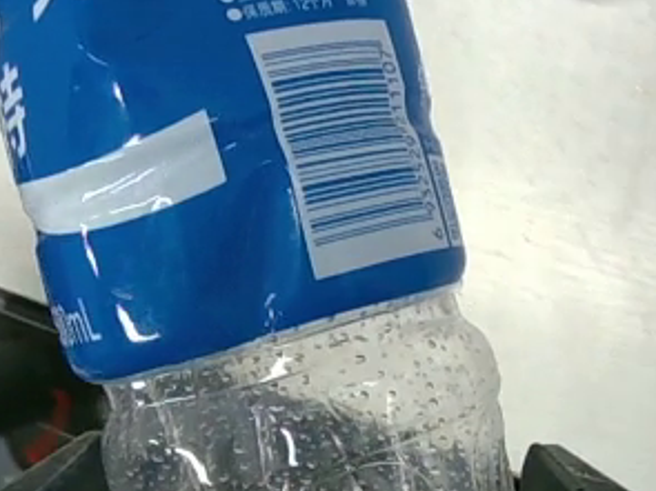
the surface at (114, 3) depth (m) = 0.106
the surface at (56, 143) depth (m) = 0.106
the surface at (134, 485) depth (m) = 0.123
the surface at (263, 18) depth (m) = 0.111
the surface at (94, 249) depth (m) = 0.106
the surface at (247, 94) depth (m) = 0.109
